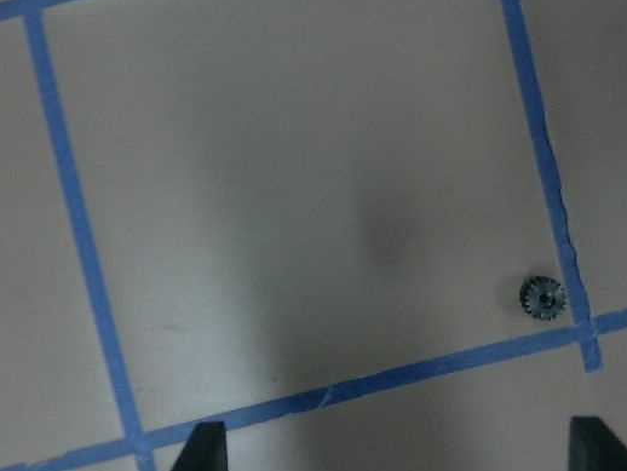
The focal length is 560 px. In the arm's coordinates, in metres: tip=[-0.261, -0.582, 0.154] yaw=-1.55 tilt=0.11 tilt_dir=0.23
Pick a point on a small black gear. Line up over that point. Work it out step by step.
Small black gear: at (542, 294)
Where the gripper would land: (383, 338)
Error right in the image ≈ 0.082 m
Error up in the image ≈ 0.021 m
Image right, in the arm's axes = (cos(yaw), sin(yaw)) = (cos(-1.55), sin(-1.55)) = (0.021, -1.000)
Image up, in the arm's axes = (-sin(yaw), cos(yaw)) = (1.000, 0.021)
Move = error right × image right + error up × image up = 0.082 × (0.021, -1.000) + 0.021 × (1.000, 0.021) = (0.023, -0.082) m
Goal = tip + move = (-0.261, -0.582) + (0.023, -0.082) = (-0.238, -0.664) m
Distance to move = √(0.023² + (-0.082)²) = 0.085 m
Lined up before the move (within 0.02 m)? 0.085 ≥ 0.02, so no
